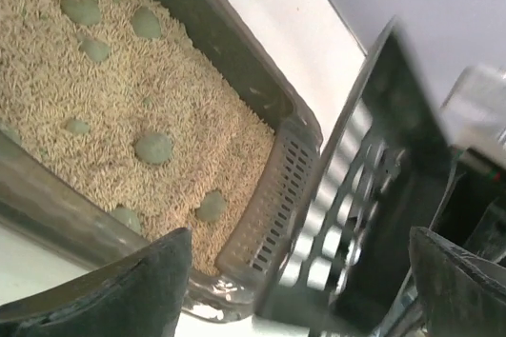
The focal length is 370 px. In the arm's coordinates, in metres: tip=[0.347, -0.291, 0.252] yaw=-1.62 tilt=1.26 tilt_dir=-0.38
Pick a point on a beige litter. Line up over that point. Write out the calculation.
Beige litter: at (159, 85)
Spot straight below the gripper: (108, 259)
Gap right in the picture ≈ 0.028 m
Gap up in the picture ≈ 0.169 m
Picture right, in the arm's axes = (cos(yaw), sin(yaw)) = (cos(-1.62), sin(-1.62)) = (-0.049, -0.999)
Picture up, in the arm's axes = (-sin(yaw), cos(yaw)) = (0.999, -0.049)
Move = gap right · picture right + gap up · picture up = 0.028 · (-0.049, -0.999) + 0.169 · (0.999, -0.049) = (0.167, -0.036) m
New position = tip + move = (0.347, -0.291) + (0.167, -0.036) = (0.514, -0.327) m
Distance to move = √(0.167² + (-0.036)²) = 0.171 m
Lined up already (within 0.02 m)? 0.171 ≥ 0.02, so no
